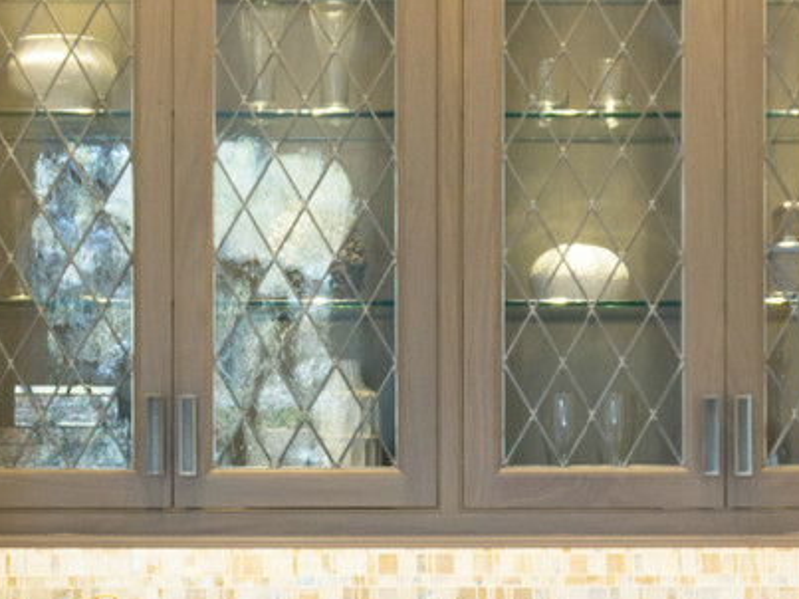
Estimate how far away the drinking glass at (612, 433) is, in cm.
291.4
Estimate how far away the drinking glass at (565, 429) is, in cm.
291.4
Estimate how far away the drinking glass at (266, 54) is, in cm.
289.8
